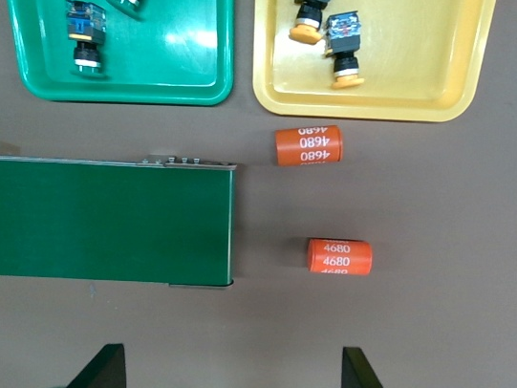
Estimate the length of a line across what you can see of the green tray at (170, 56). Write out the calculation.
Actual size ≈ 25.3 cm
Opposite edges: (16, 47), (232, 47)
Size in pixels = 232 - 16 = 216 px
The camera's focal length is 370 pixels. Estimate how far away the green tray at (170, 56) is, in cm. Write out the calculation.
Depth = focal length × actual size / size in pixels = 370 × 25.3 / 216 = 43.3 cm
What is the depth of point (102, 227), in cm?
44.7
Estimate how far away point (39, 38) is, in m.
0.444
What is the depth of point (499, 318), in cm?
56.9
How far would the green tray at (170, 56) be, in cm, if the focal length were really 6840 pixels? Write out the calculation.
Depth = focal length × actual size / size in pixels = 6840 × 25.3 / 216 = 801.2 cm
